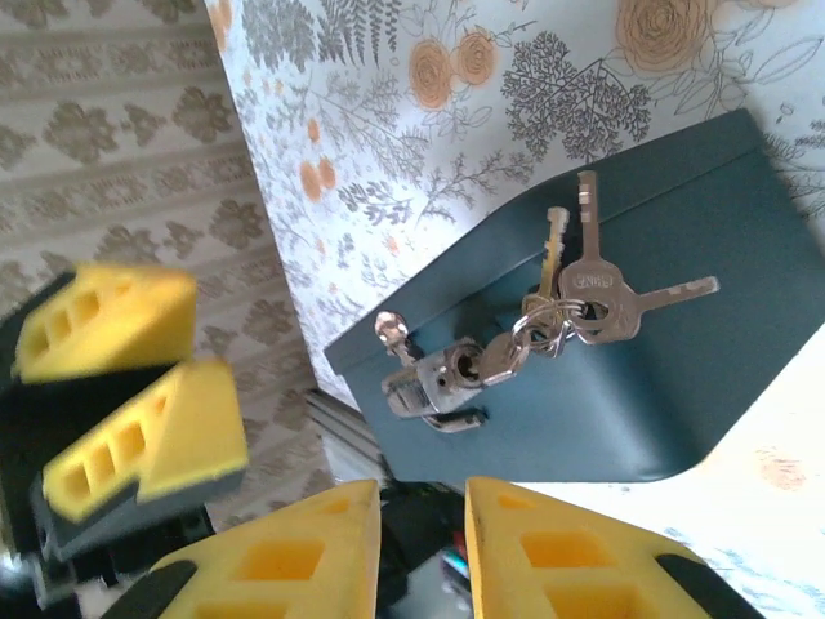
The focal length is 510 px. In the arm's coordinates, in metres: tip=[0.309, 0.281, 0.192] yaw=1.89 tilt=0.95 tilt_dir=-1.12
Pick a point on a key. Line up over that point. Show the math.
Key: at (591, 280)
Where the gripper would land: (605, 384)
Gap right in the picture ~ -0.009 m
Gap up in the picture ~ 0.024 m
Picture right, in the arm's axes = (cos(yaw), sin(yaw)) = (cos(1.89), sin(1.89)) = (-0.314, 0.949)
Picture up, in the arm's axes = (-sin(yaw), cos(yaw)) = (-0.949, -0.314)
Move = gap right * picture right + gap up * picture up = -0.009 * (-0.314, 0.949) + 0.024 * (-0.949, -0.314) = (-0.020, -0.016) m
New position = tip + move = (0.309, 0.281) + (-0.020, -0.016) = (0.289, 0.265) m
Length of the move = sqrt((-0.020)**2 + (-0.016)**2) = 0.026 m
Lined up already (within 0.02 m)? 0.026 >= 0.02, so no
